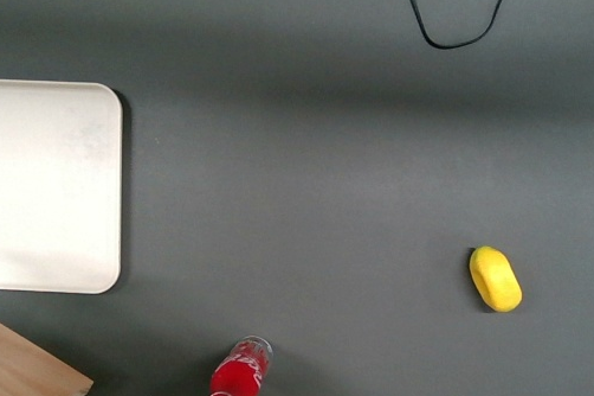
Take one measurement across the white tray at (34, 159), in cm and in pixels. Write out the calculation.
Actual size ≈ 27.0 cm
Edge pixels: (34, 82), (34, 289)
Size in the image = 289 − 82 = 207 px
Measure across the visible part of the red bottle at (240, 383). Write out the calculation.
Actual size ≈ 5.0 cm
Edge pixels: (214, 371), (257, 392)
Size in the image = √((257 − 214)² + (392 − 371)²) = 48 px
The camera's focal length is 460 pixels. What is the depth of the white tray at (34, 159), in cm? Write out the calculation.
Depth = focal length × actual size ÷ size in the image = 460 × 27.0 ÷ 207 = 60.0 cm
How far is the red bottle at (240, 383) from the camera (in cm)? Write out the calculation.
Depth = focal length × actual size ÷ size in the image = 460 × 5.0 ÷ 48 = 47.9 cm
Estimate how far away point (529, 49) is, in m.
0.580
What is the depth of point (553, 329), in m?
0.605
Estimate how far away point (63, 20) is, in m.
0.578
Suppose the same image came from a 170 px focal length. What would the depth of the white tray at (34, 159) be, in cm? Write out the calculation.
Depth = focal length × actual size ÷ size in the image = 170 × 27.0 ÷ 207 = 22.2 cm
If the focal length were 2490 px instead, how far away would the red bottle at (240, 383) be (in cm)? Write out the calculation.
Depth = focal length × actual size ÷ size in the image = 2490 × 5.0 ÷ 48 = 259.4 cm
